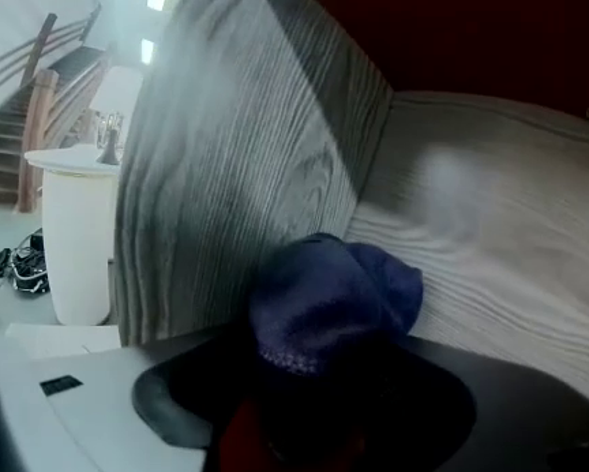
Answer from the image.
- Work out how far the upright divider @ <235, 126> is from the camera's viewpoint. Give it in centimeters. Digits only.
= 7.3
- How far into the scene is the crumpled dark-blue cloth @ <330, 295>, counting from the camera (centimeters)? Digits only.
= 8.3
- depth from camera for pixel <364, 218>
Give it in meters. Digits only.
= 0.140
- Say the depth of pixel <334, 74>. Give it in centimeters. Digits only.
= 8.7
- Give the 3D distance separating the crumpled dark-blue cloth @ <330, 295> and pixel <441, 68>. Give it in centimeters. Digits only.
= 13.1
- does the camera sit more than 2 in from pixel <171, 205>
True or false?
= true
